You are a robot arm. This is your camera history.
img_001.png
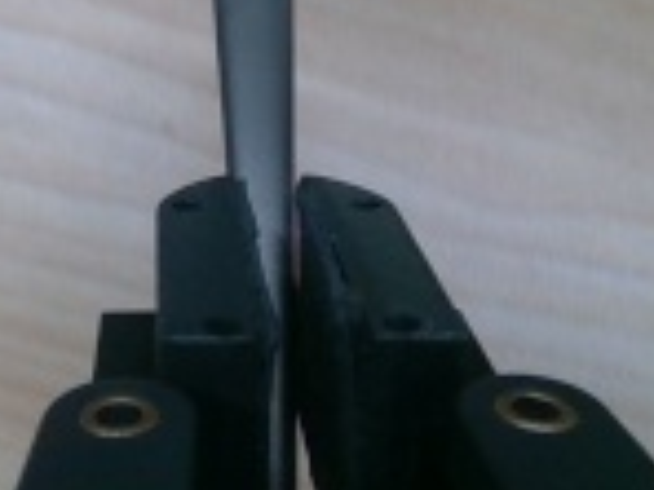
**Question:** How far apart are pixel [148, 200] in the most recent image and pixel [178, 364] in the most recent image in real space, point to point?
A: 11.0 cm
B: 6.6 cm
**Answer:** A: 11.0 cm

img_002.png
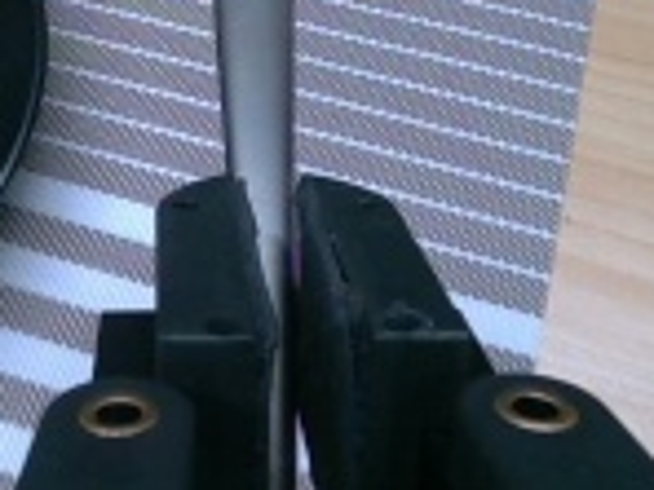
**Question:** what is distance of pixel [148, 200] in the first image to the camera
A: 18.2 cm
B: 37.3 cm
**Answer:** A: 18.2 cm

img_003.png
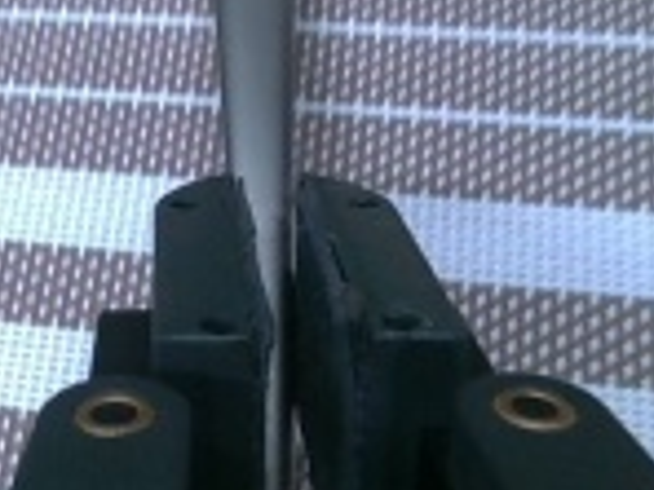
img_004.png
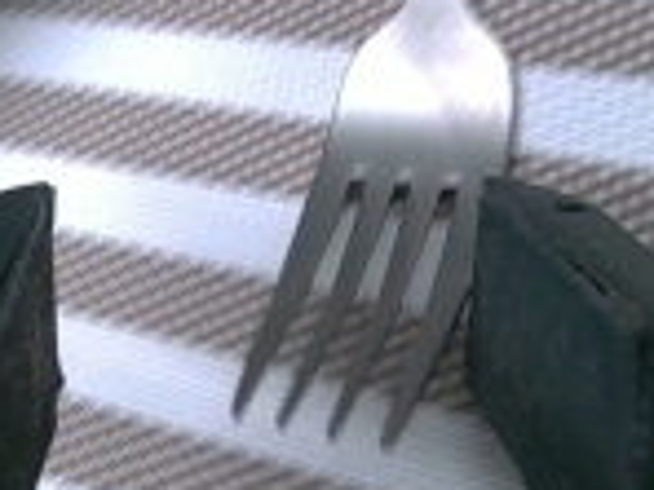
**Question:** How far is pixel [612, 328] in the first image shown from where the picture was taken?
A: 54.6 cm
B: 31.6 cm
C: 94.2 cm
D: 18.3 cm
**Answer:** D: 18.3 cm

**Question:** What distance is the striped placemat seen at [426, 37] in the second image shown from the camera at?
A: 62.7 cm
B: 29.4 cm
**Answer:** B: 29.4 cm

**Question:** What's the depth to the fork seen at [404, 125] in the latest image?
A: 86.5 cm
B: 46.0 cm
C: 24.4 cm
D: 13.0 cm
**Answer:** D: 13.0 cm

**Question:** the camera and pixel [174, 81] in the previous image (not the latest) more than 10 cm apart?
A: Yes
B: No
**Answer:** A: Yes

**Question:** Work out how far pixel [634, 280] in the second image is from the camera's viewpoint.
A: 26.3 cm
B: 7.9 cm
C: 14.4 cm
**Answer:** A: 26.3 cm

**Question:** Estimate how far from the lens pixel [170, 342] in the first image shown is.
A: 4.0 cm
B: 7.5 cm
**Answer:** B: 7.5 cm

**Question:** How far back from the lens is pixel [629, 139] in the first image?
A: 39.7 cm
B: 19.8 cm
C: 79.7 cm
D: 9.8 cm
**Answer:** B: 19.8 cm

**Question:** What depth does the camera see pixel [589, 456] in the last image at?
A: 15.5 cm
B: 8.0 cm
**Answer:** B: 8.0 cm

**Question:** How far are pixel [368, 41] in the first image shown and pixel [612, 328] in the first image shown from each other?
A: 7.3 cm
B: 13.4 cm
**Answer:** A: 7.3 cm

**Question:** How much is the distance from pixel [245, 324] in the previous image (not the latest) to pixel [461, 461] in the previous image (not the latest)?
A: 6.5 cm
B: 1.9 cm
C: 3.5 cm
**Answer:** B: 1.9 cm

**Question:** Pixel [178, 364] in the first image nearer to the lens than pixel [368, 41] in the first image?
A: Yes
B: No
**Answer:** A: Yes

